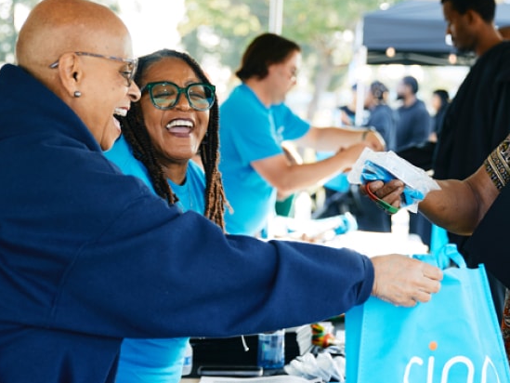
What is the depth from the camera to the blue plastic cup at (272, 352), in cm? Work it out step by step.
Edges: (275, 331), (275, 370)
Real size across the view ≈ 12.6 cm
Size in pixels = 370 − 331 = 39 px
Focal length ≈ 870 px
Distance = focal length × real size / size in pixels = 870 × 12.6 / 39 = 281.1 cm
